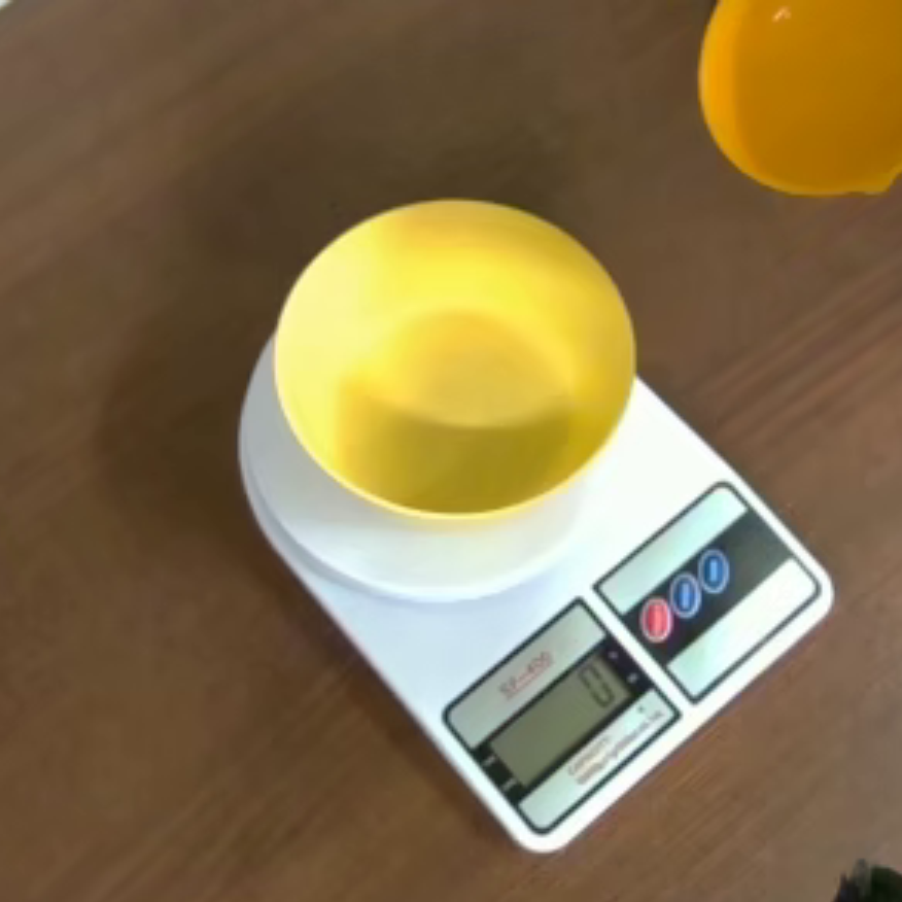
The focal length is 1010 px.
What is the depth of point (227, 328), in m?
0.44
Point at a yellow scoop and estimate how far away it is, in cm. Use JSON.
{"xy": [841, 78], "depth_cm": 24.9}
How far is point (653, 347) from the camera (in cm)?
42.6
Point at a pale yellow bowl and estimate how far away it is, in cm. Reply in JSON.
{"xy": [455, 353], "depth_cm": 38.3}
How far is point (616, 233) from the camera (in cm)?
44.7
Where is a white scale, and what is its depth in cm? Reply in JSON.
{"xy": [566, 628], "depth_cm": 36.6}
